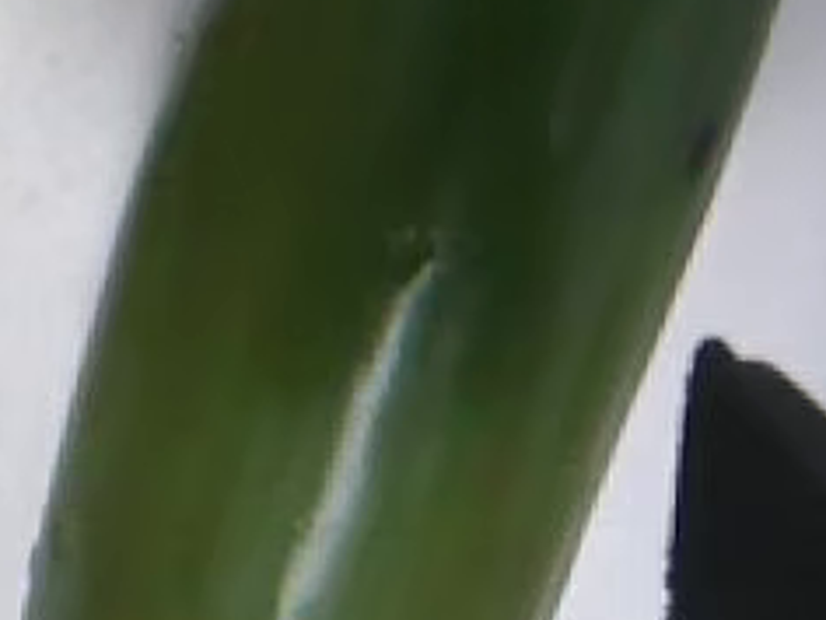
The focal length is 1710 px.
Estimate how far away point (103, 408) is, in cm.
15.2
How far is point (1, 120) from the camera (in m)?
0.177
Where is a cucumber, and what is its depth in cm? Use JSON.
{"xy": [446, 124], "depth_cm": 13.3}
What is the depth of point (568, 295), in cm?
13.9
